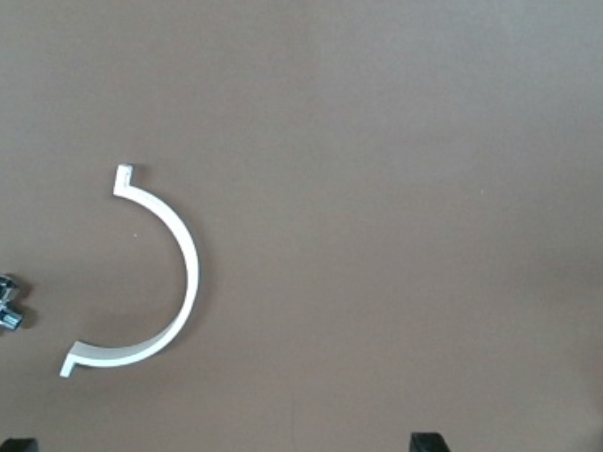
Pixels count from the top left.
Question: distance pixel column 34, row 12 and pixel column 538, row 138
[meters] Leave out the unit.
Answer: 0.448

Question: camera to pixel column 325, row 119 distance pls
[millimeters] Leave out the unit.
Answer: 545

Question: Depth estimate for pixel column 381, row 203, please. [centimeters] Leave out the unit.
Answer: 55.9

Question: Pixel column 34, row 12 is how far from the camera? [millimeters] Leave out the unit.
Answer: 515

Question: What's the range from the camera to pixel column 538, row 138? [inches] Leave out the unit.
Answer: 22.0

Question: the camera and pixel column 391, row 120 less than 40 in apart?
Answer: Yes.

